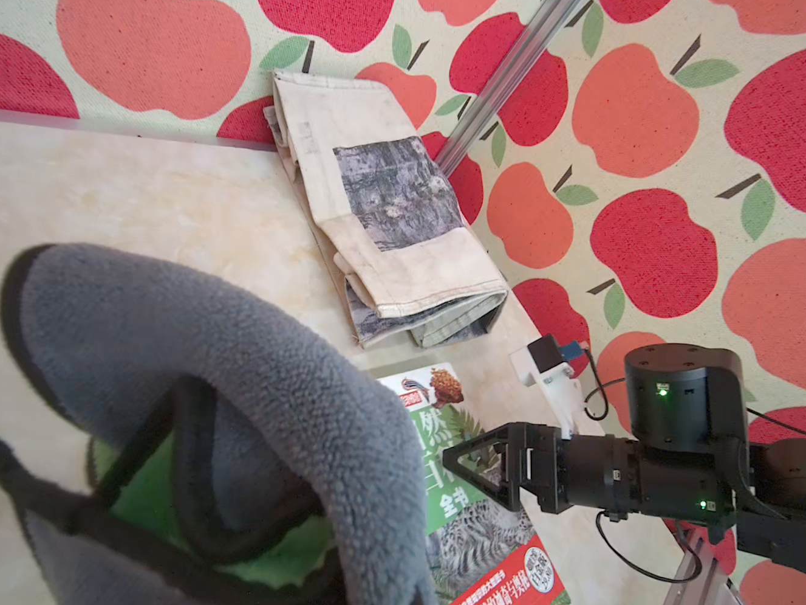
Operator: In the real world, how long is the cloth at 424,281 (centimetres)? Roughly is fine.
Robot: Approximately 36 centimetres.
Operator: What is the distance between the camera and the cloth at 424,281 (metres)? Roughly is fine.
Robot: Roughly 0.45 metres from the viewpoint.
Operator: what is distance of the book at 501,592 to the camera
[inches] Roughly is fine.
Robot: That's 15 inches.
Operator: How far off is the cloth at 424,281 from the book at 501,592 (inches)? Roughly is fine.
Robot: ~12 inches
